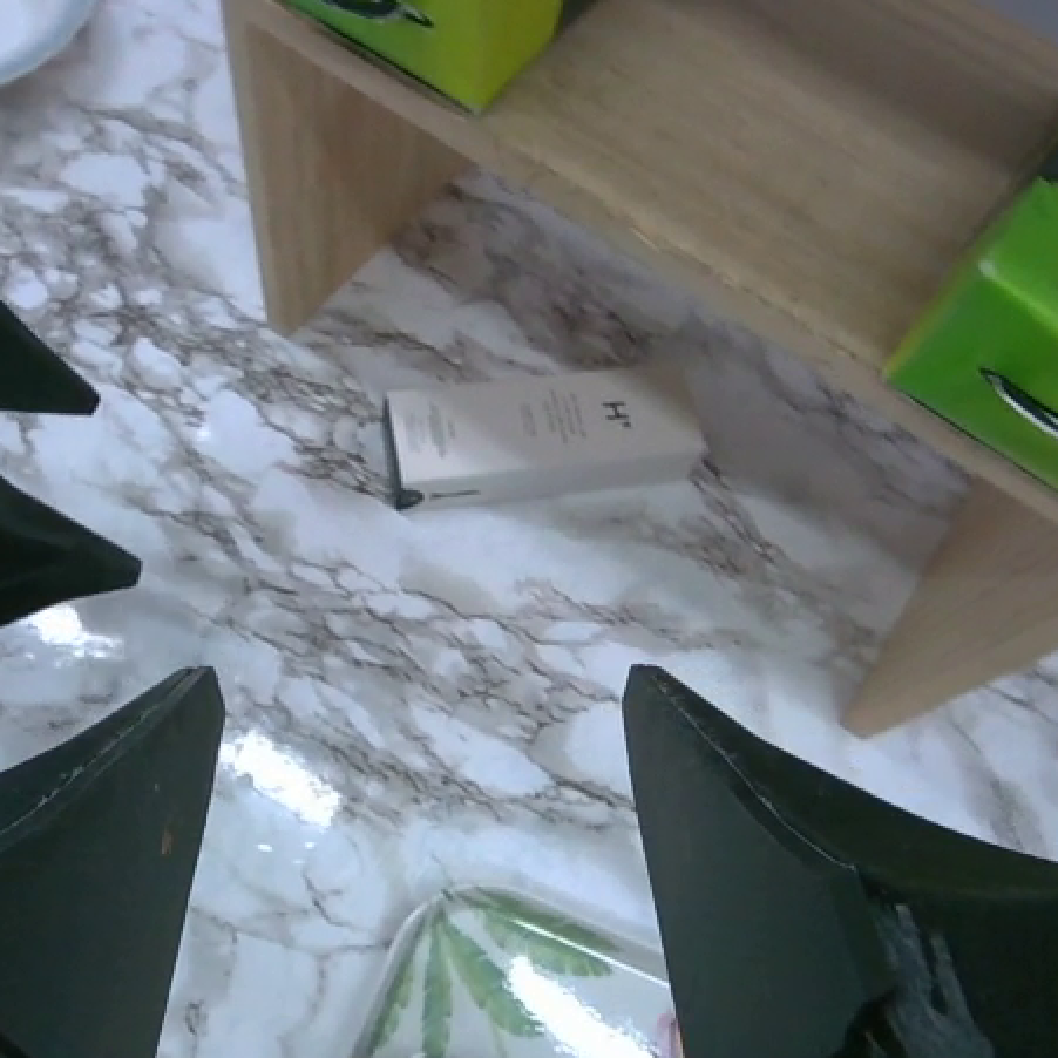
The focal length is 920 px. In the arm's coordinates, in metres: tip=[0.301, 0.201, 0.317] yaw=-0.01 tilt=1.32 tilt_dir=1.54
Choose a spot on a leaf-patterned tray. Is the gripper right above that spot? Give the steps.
Leaf-patterned tray: pixel (510, 995)
Spot straight below the gripper: (384, 894)
Gap right in the image ≈ 0.056 m
Gap up in the image ≈ -0.043 m
Image right, in the arm's axes = (cos(yaw), sin(yaw)) = (cos(-0.01), sin(-0.01)) = (1.000, -0.010)
Image up, in the arm's axes = (-sin(yaw), cos(yaw)) = (0.010, 1.000)
Move = gap right * image right + gap up * image up = 0.056 * (1.000, -0.010) + (-0.043) * (0.010, 1.000) = (0.056, -0.044) m
New position = tip + move = (0.301, 0.201) + (0.056, -0.044) = (0.357, 0.157) m
Distance to move = sqrt(0.056^2 + (-0.044)^2) = 0.071 m
Lined up (within 0.02 m)? 0.071 >= 0.02, so no
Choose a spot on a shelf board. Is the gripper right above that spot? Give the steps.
Shelf board: pixel (803, 158)
Spot straight below the gripper: (384, 894)
Gap right in the image ≈ 0.141 m
Gap up in the image ≈ 0.228 m
Image right, in the arm's axes = (cos(yaw), sin(yaw)) = (cos(-0.01), sin(-0.01)) = (1.000, -0.010)
Image up, in the arm's axes = (-sin(yaw), cos(yaw)) = (0.010, 1.000)
Move = gap right * image right + gap up * image up = 0.141 * (1.000, -0.010) + 0.228 * (0.010, 1.000) = (0.143, 0.227) m
New position = tip + move = (0.301, 0.201) + (0.143, 0.227) = (0.444, 0.428) m
Distance to move = sqrt(0.143^2 + 0.227^2) = 0.268 m
Lined up (within 0.02 m)? 0.268 >= 0.02, so no
